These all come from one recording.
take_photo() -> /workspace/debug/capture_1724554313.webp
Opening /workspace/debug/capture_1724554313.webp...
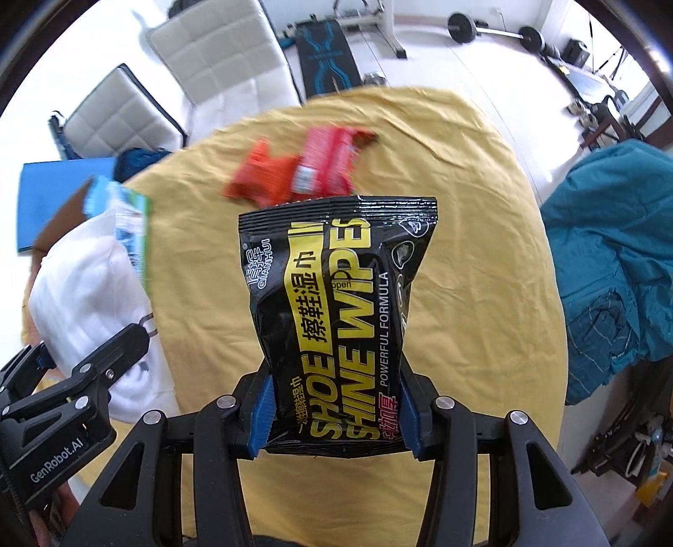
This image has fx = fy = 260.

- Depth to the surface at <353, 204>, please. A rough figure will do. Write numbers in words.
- nine centimetres
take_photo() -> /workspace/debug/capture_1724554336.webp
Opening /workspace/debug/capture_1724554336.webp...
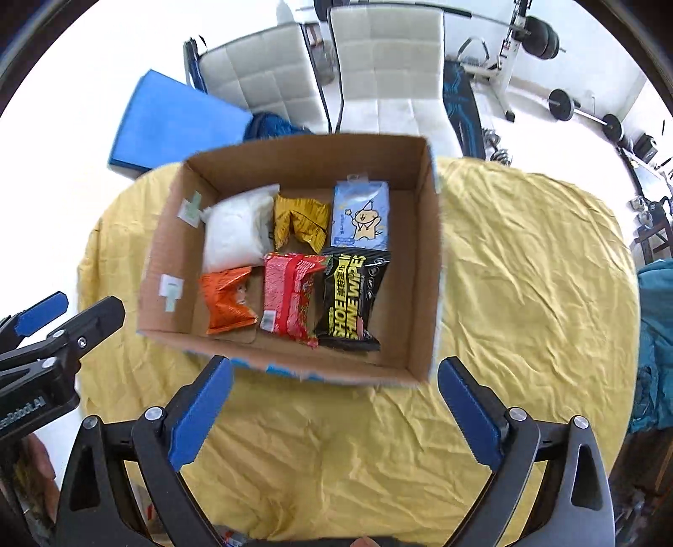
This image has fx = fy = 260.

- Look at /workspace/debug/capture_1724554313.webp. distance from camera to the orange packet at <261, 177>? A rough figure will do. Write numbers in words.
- twenty-four centimetres
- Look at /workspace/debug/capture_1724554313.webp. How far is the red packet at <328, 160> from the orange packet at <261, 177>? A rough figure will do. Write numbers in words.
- seven centimetres
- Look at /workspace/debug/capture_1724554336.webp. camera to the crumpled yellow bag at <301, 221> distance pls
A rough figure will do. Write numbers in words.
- thirty centimetres
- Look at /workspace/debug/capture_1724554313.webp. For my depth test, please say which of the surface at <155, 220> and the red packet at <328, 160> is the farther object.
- the surface at <155, 220>
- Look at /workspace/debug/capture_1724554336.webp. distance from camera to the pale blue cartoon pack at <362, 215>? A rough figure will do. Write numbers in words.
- twenty-nine centimetres
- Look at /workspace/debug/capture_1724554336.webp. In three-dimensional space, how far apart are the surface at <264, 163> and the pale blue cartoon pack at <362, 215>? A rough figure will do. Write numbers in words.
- fifteen centimetres
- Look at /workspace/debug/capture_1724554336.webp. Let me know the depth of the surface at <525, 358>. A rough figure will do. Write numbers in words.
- twenty-six centimetres
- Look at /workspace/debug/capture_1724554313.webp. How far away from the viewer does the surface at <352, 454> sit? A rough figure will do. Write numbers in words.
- ten centimetres
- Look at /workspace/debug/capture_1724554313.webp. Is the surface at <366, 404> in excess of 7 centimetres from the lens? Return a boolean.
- true
